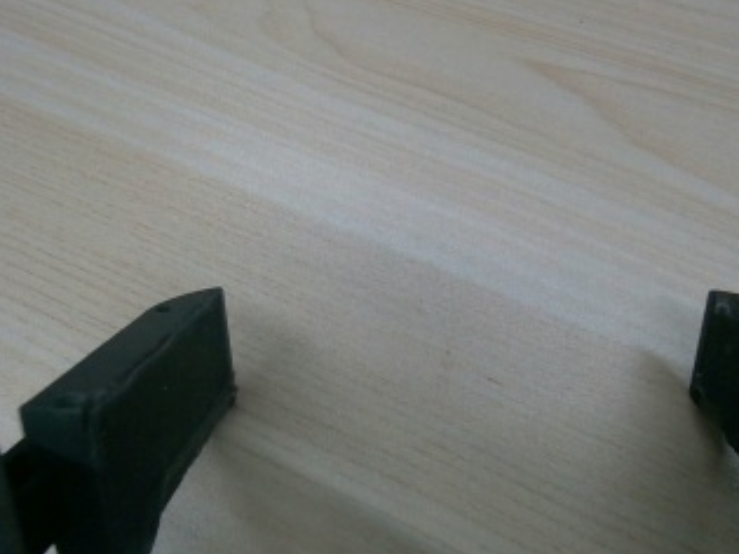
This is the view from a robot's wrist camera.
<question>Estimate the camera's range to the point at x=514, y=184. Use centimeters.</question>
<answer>Roughly 11.9 centimeters.</answer>
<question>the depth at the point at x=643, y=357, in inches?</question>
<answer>Roughly 3.8 inches.</answer>
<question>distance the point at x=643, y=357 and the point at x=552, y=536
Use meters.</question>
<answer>Roughly 0.039 meters.</answer>
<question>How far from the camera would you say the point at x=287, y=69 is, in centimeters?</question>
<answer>Roughly 14.2 centimeters.</answer>
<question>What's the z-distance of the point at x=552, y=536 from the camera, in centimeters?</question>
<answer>Roughly 8.5 centimeters.</answer>
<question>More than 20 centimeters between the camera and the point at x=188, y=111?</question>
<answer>No.</answer>
